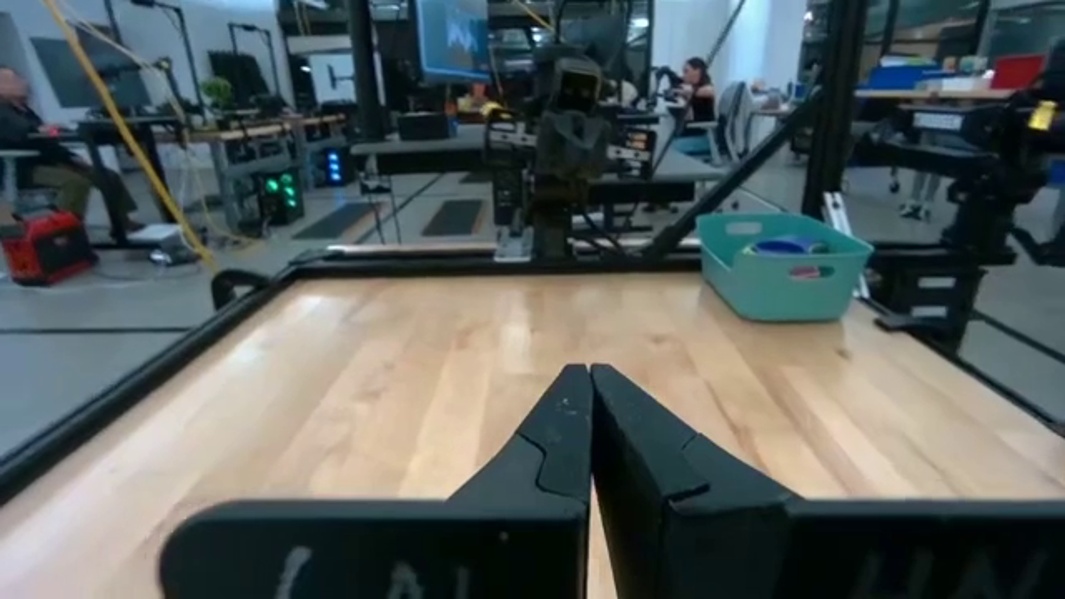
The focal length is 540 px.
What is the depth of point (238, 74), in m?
4.54
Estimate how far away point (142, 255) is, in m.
3.96
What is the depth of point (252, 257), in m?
3.73
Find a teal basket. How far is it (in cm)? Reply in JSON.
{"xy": [762, 283], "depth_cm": 56.2}
